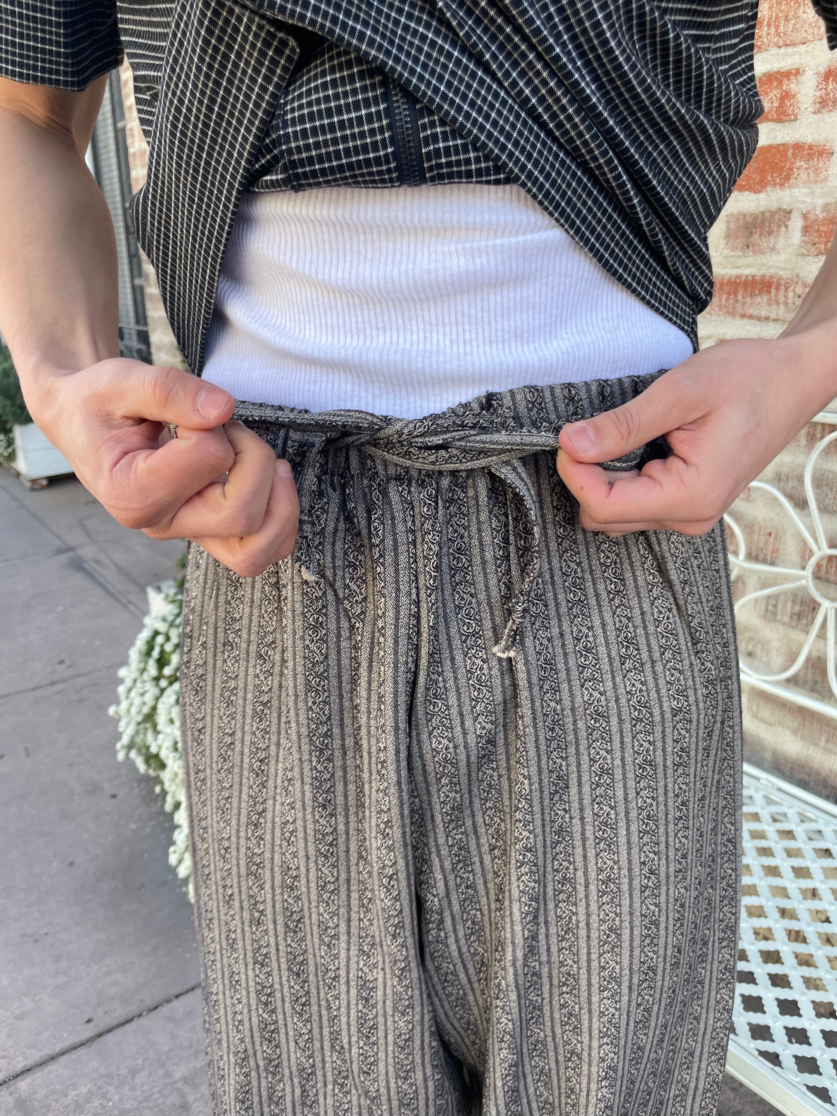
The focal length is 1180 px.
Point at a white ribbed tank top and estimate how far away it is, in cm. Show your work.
Location: (417, 301)
Edge pixels: (216, 298), (685, 335)
Size in the image = sqrt((685 - 216)^2 + (335 - 298)^2) = 470 px
Real size ≈ 27.3 cm
Distance from the camera = focal length * real size / size in the image = 1180 * 27.3 / 470 = 68.5 cm
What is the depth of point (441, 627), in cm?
68.3
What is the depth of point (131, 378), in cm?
61.0
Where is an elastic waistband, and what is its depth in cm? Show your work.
Location: (445, 451)
Edge pixels: (278, 454), (663, 441)
Size in the image = sqrt((663 - 278)^2 + (454 - 441)^2) = 385 px
Real size ≈ 22.3 cm
Distance from the camera = focal length * real size / size in the image = 1180 * 22.3 / 385 = 68.3 cm
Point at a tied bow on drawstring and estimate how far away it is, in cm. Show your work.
Location: (439, 459)
Edge pixels: (271, 409), (633, 465)
Size in the image = sqrt((633 - 271)^2 + (465 - 409)^2) = 366 px
Real size ≈ 21.1 cm
Distance from the camera = focal length * real size / size in the image = 1180 * 21.1 / 366 = 68.0 cm
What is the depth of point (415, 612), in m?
0.681
